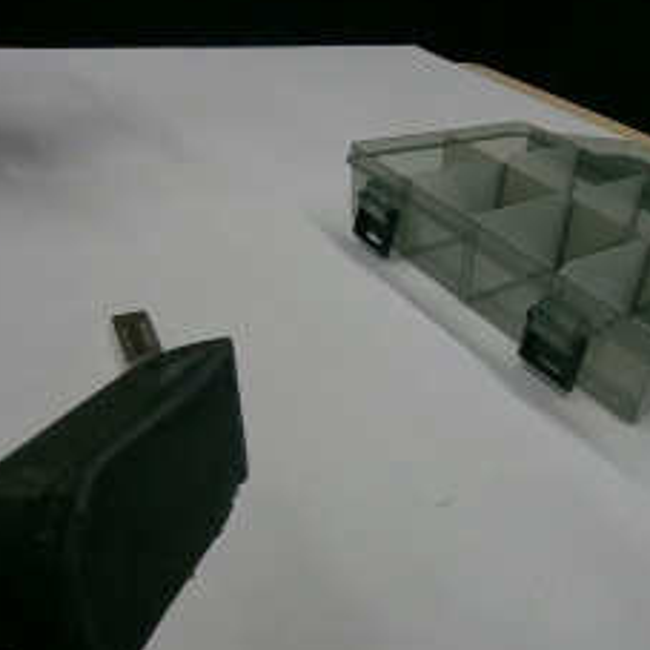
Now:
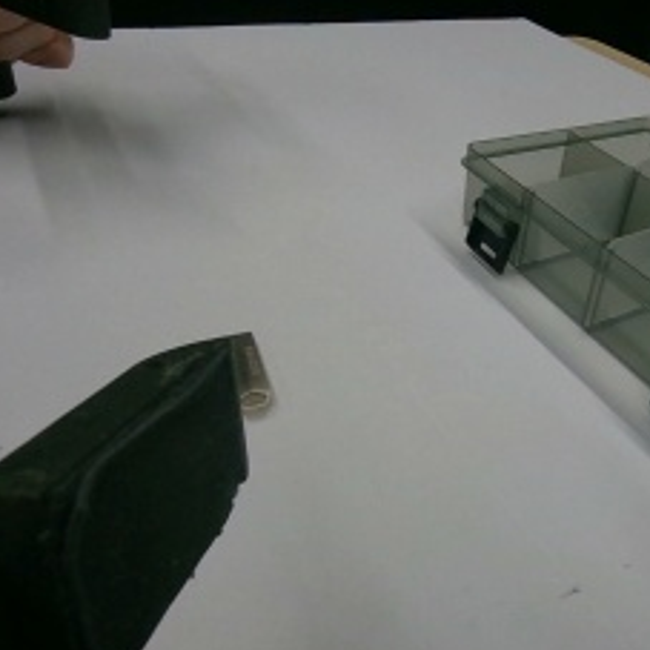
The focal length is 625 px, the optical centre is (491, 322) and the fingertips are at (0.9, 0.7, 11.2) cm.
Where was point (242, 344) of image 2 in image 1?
[135, 321]
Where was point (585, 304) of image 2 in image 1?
[460, 276]
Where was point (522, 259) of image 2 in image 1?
[406, 243]
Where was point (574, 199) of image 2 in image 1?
[449, 187]
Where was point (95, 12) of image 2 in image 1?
out of view
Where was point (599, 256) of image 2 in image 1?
[468, 230]
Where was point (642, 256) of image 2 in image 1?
[508, 230]
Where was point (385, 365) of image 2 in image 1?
[275, 334]
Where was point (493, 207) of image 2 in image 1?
[376, 197]
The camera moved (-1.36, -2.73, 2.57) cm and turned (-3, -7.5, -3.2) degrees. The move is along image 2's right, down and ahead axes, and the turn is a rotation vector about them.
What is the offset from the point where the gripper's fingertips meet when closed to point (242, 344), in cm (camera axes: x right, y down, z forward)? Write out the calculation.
In image 1: (135, 321)
Lens distortion: small
Corrected for the turn = (135, 321) rotated by (3, 7.5, 3.2) degrees = (237, 273)
Shift in y = 273 − 344 = -71 px
Pixels from centre = 273 − 322 = -49 px
Depth = (focal length × move down − pixels from centre × move ahead) / shift = (625 × (-2.73) − (-49) × 2.57) / (-71) = (-1706.25 − (-125.93)) / (-71) = -1580.32 / (-71) = 22.3 cm
Right of the camera = (x − centre x) × depth / focal length = (242 − 491) × 22.3 / 625 = -8.9 cm
Down from the camera = (y − centre y) × depth / focal length = (344 − 322) × 22.3 / 625 = 0.8 cm
Offset = (right, down, depth) − fingertips = (-8.9, 0.8, 22.3) − (0.9, 0.7, 11.2) = (-9.8, 0.1, 11.1) cm
Would closing now pinch that exact spot? no
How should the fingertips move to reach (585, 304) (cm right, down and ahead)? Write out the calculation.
In image 1: (460, 276)
Lens distortion: small
Corrected for the turn = (460, 276) rotated by (3, 7.5, 3.2) degrees = (546, 243)
Shift in y = 243 − 304 = -61 px
Pixels from centre = 243 − 322 = -79 px
Depth = (focal length × move down − pixels from centre × move ahead) / shift = (625 × (-2.73) − (-79) × 2.57) / (-61) = (-1706.25 − (-203.03)) / (-61) = -1503.22 / (-61) = 24.6 cm
Right of the camera = (x − centre x) × depth / focal length = (585 − 491) × 24.6 / 625 = 3.7 cm
Down from the camera = (y − centre y) × depth / focal length = (304 − 322) × 24.6 / 625 = -0.7 cm
Offset = (right, down, depth) − fingertips = (3.7, -0.7, 24.6) − (0.9, 0.7, 11.2) = (2.8, -1.4, 13.4) cm
Would closing now pinch that exact spot? no
